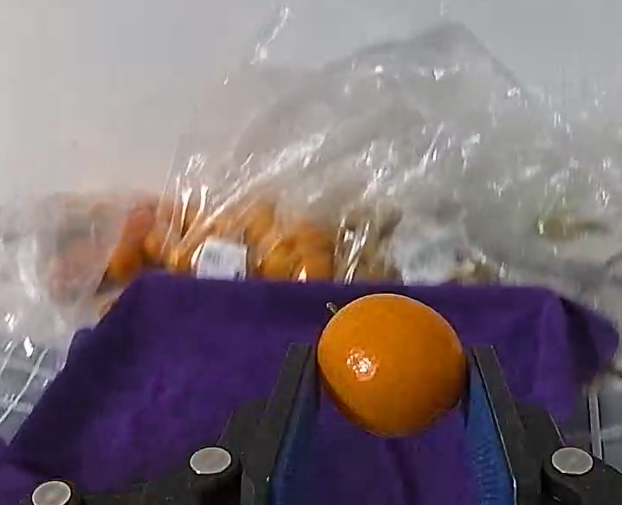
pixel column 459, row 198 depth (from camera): 40 cm
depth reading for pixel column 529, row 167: 38 cm
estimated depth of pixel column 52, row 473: 30 cm
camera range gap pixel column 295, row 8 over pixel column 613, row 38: 6 cm
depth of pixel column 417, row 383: 11 cm
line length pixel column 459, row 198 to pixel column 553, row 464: 34 cm
